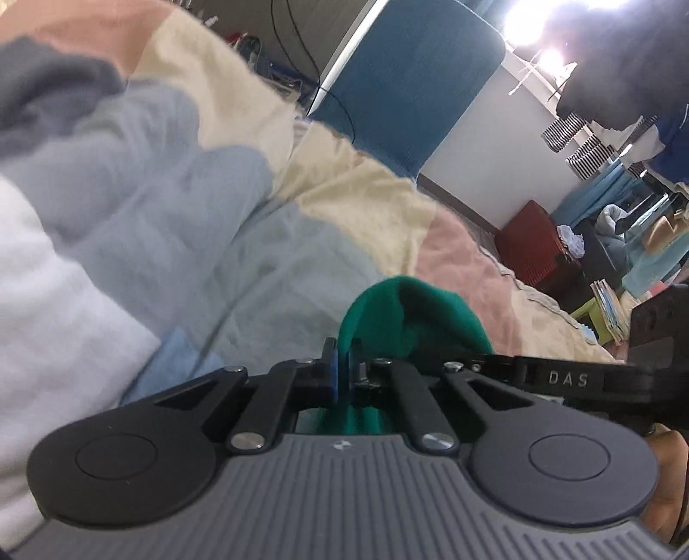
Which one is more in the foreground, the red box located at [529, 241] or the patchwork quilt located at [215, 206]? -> The patchwork quilt
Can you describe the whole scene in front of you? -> I'm looking at a tilted view of a room, with a patchwork of grey, cream, pink and white fabric filling much of the view and a green item by my fingertips. Behind it there is a blue panel against a pale wall, and on the right there are hanging clothes, a red box-like object and other clutter. A bright light shines at the top right, and part of a hand shows at the right edge beside a black device marked DAS.
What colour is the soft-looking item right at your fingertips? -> It is dark green, with a slight teal tint.
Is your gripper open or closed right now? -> My gripper looks closed, with its two fingertips close together in the middle.
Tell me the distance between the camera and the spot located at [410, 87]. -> 81.9 cm
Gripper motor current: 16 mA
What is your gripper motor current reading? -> My gripper motor current reads 16 mA.
